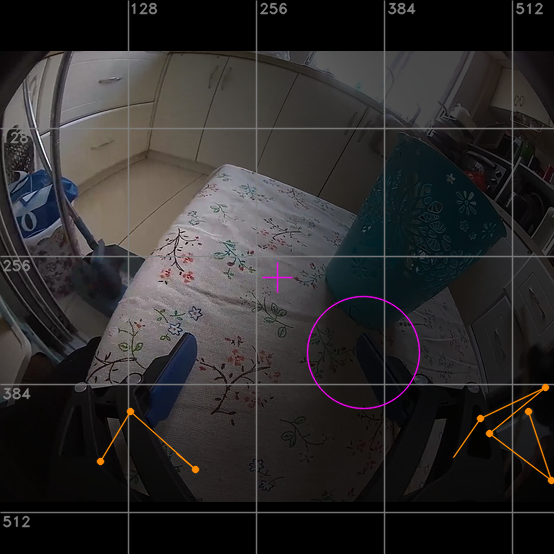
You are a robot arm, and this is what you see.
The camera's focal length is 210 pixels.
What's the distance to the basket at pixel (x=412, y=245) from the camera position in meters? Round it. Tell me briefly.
Maybe 0.13 m.

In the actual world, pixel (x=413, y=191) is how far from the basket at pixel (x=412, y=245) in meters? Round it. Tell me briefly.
Somewhere around 0.04 m.

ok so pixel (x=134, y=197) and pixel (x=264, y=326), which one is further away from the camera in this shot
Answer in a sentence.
Pixel (x=134, y=197) is the more distant one.

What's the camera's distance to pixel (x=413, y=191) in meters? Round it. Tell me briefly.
Approximately 0.11 m.

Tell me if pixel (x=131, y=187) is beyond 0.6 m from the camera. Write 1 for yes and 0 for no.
1

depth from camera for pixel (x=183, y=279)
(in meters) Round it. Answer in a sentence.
It's about 0.15 m away.

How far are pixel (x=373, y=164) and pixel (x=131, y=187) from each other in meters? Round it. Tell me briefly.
Just about 1.26 m.

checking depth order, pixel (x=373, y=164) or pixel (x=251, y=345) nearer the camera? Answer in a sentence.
Pixel (x=251, y=345) is the nearer one.

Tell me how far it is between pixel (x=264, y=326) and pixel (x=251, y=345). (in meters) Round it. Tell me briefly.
Looks like 0.02 m.

